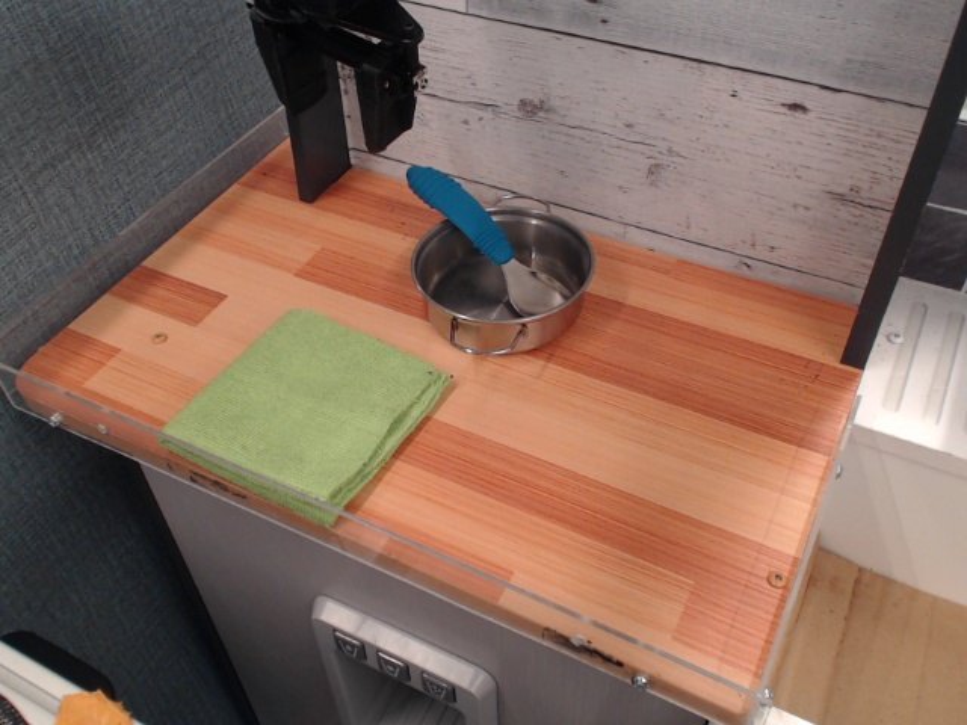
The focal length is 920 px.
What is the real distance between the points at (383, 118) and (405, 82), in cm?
2.2
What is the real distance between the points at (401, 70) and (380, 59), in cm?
1.0
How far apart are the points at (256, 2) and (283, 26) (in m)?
0.020
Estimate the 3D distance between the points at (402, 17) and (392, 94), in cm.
3.4
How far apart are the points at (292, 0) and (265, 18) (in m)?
0.027
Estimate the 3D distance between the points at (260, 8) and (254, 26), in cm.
0.9
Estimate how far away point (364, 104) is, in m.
0.419
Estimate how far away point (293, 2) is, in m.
0.404
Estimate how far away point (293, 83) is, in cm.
45.3
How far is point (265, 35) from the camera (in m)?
0.428
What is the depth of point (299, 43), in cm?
43.2
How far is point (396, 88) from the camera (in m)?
0.414
